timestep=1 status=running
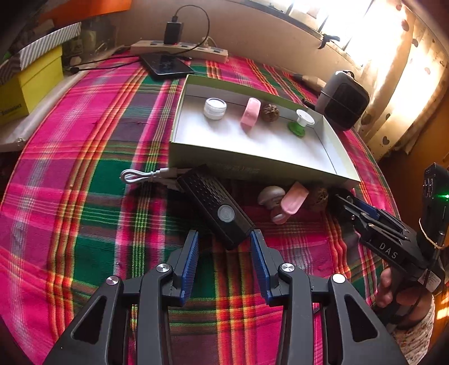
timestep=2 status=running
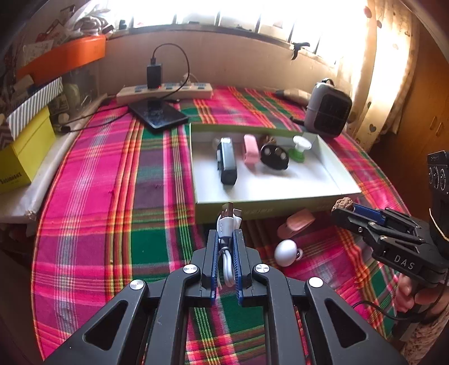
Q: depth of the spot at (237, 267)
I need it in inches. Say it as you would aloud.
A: Three inches.
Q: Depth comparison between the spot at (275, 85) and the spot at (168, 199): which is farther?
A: The spot at (275, 85).
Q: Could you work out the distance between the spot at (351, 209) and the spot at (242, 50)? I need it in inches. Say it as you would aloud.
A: Twenty-three inches.
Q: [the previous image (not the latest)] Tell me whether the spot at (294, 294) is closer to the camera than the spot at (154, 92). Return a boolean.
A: True
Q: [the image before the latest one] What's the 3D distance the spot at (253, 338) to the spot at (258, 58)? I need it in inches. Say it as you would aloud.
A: Twenty-seven inches.
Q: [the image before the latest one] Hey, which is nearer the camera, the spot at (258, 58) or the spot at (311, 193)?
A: The spot at (311, 193).
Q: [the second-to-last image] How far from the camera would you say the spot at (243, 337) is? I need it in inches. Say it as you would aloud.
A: Four inches.
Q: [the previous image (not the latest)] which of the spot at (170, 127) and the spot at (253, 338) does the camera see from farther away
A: The spot at (170, 127).
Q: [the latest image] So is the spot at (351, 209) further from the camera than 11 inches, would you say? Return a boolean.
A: False
